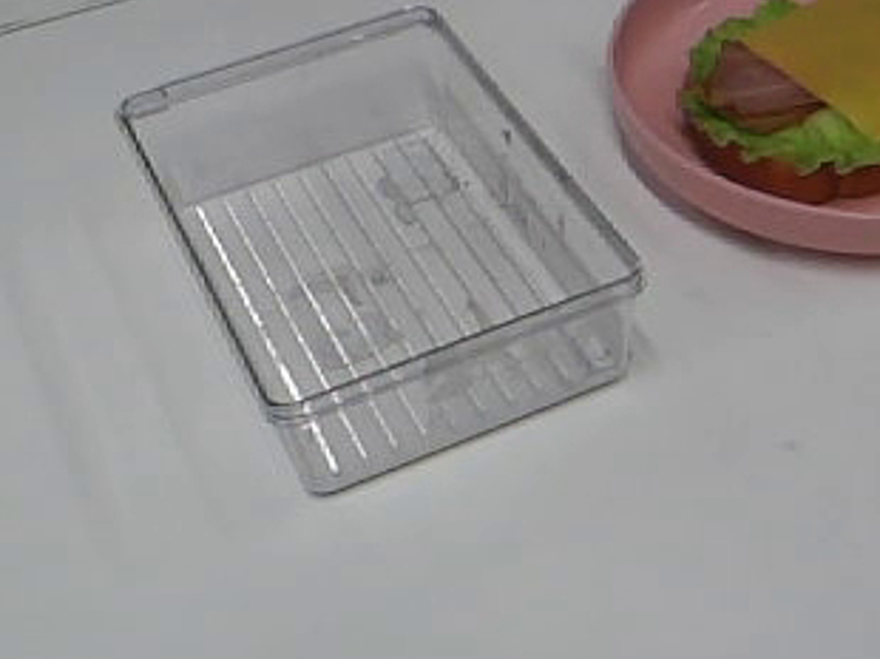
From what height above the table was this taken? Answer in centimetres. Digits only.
35.6

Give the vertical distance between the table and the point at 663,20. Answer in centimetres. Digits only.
1.8

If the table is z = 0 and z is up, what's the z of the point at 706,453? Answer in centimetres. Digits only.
0.0

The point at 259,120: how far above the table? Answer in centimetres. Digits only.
2.7

